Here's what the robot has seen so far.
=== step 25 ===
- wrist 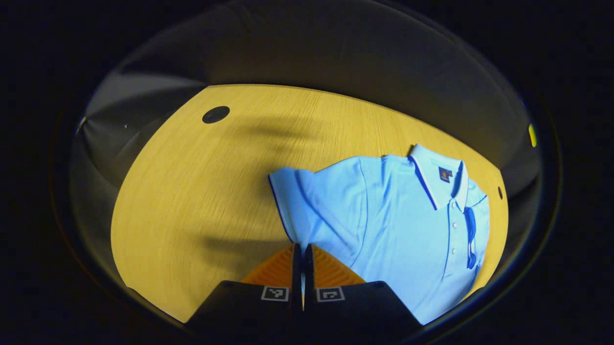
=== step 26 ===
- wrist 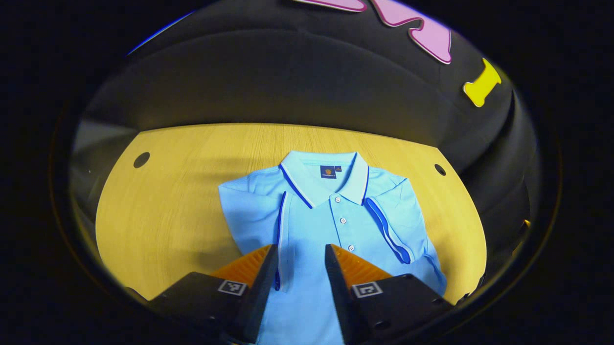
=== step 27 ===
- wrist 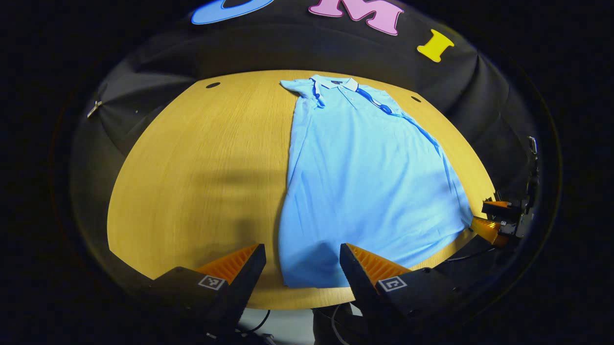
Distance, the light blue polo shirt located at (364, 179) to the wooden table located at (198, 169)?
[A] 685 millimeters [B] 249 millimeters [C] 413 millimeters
B
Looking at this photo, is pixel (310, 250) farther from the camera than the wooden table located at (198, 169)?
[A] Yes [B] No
B
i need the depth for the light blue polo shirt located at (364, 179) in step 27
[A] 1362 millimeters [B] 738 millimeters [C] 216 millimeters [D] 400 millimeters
C
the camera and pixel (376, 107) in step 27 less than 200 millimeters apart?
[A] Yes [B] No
B
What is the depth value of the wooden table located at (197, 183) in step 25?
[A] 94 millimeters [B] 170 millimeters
B
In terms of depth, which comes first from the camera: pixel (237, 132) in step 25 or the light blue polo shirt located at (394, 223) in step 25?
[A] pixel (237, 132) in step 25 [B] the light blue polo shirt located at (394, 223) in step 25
B
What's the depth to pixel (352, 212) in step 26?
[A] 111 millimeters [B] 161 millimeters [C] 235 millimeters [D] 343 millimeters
C
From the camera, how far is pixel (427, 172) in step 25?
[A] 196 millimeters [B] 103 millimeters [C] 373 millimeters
A
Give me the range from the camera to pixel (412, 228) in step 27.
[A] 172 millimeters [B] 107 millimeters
A
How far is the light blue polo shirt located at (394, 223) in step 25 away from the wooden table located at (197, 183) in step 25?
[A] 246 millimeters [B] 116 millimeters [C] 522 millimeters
A
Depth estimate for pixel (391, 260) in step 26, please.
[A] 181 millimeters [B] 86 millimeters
A
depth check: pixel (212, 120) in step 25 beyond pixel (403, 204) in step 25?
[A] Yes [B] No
A
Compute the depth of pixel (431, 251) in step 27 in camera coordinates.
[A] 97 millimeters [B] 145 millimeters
B
